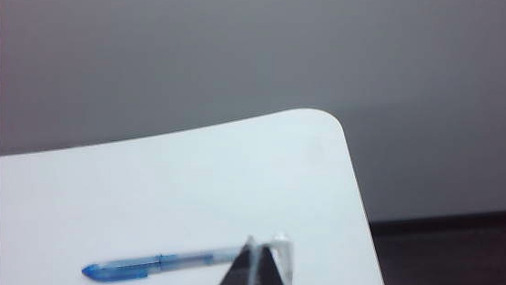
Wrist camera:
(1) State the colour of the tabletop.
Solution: The tabletop is white.
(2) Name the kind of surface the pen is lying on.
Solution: A tabletop with a rounded corner
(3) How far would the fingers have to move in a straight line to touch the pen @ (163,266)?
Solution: 27.5 cm
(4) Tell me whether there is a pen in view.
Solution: Yes, there is.
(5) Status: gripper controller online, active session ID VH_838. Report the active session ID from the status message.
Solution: The active session ID is VH_838.
